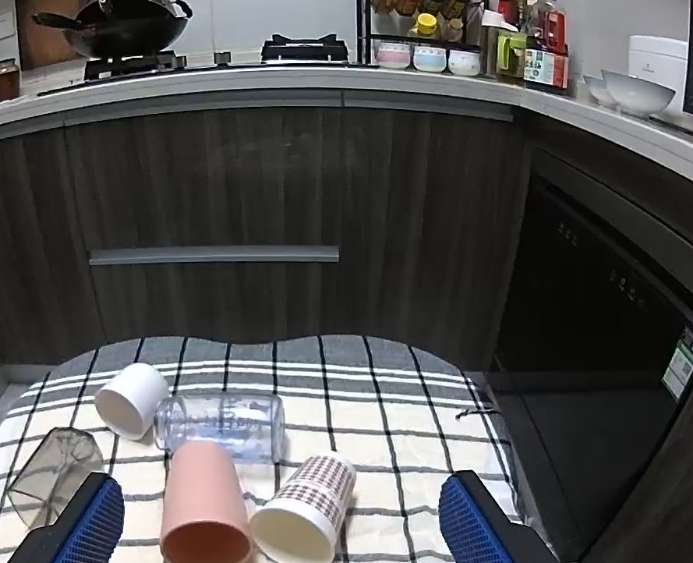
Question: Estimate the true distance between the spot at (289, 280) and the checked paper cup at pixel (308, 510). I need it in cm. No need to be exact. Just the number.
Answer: 79

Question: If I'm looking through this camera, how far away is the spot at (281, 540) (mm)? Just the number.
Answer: 337

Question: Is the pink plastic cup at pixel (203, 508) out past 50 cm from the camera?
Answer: no

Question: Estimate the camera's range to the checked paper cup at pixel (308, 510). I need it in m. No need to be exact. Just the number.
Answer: 0.33

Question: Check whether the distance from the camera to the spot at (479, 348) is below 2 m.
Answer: yes

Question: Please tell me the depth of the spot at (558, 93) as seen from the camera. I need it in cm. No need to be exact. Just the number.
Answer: 96

